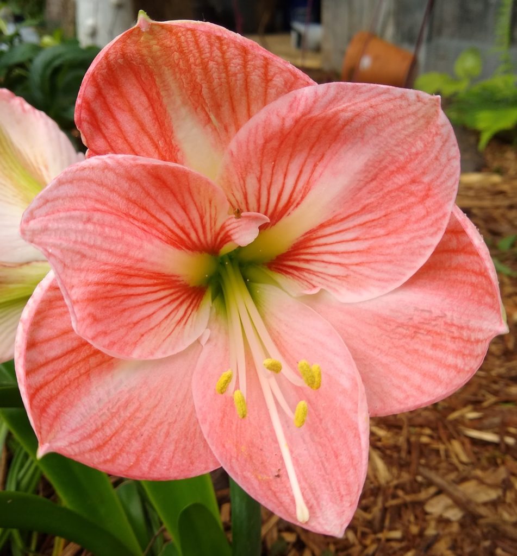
the pale pink petal at (306, 444) ↔ the red veined petal at (178, 91) distance (inches): 4.8
width of the pale pink petal at (306, 444) (inches): 2.1
